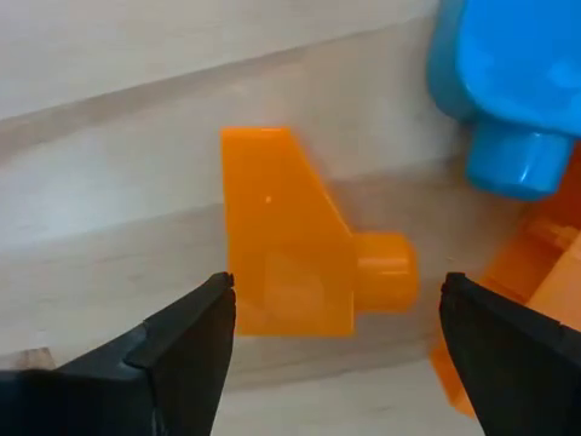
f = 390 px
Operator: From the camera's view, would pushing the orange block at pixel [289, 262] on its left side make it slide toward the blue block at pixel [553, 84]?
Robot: yes
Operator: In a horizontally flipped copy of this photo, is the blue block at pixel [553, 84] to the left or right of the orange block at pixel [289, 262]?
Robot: left
